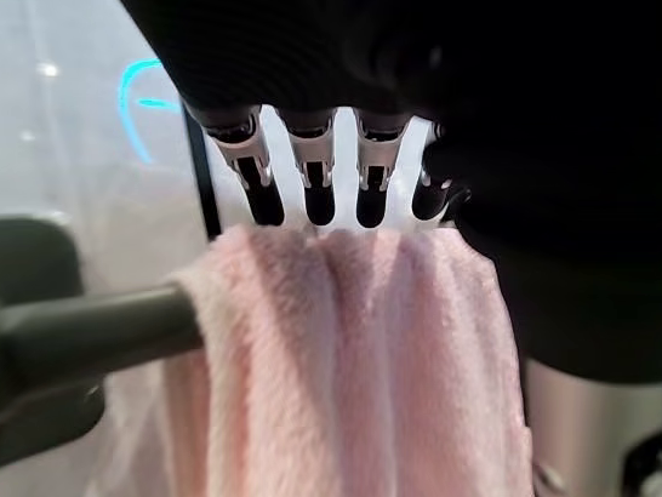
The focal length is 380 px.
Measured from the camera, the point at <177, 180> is 0.24m away.
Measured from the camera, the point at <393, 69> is 0.07m away.
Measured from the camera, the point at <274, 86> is 0.09m away.
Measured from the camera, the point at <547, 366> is 0.08m away.
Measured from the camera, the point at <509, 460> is 0.16m away.
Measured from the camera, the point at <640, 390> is 0.07m away.
